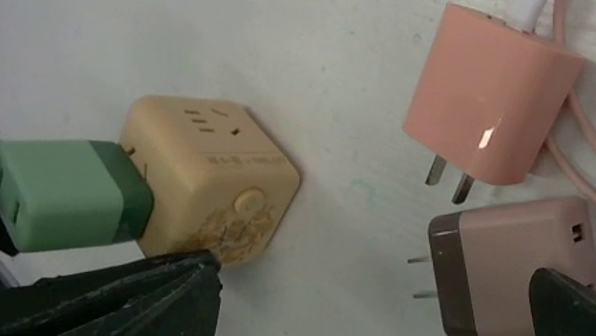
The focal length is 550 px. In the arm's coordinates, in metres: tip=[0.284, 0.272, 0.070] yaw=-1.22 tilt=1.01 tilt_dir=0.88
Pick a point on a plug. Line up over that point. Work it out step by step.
Plug: at (486, 250)
Where the gripper would land: (436, 269)
Offset right in the picture ≈ 0.018 m
Offset up in the picture ≈ 0.007 m
Picture right, in the arm's axes = (cos(yaw), sin(yaw)) = (cos(-1.22), sin(-1.22)) = (0.344, -0.939)
Picture up, in the arm's axes = (-sin(yaw), cos(yaw)) = (0.939, 0.344)
Move = offset right * picture right + offset up * picture up = 0.018 * (0.344, -0.939) + 0.007 * (0.939, 0.344) = (0.013, -0.014) m
Goal = tip + move = (0.284, 0.272) + (0.013, -0.014) = (0.297, 0.258) m
Length of the move = sqrt(0.013^2 + (-0.014)^2) = 0.019 m
Already lined up (within 0.02 m)? 0.019 < 0.02, so yes
